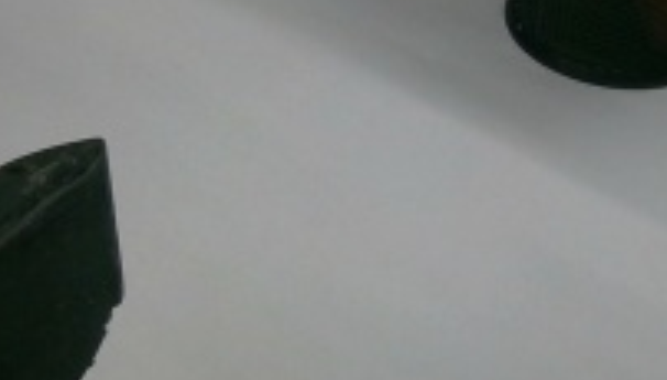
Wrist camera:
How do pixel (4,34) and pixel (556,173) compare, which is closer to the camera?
Pixel (556,173).

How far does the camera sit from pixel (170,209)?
22.2 centimetres.

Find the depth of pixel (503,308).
19.0 centimetres.

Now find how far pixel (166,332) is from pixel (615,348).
11.5 centimetres.

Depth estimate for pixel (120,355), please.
19.1 centimetres.

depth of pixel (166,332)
19.4 centimetres.

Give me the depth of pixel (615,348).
17.9 centimetres.

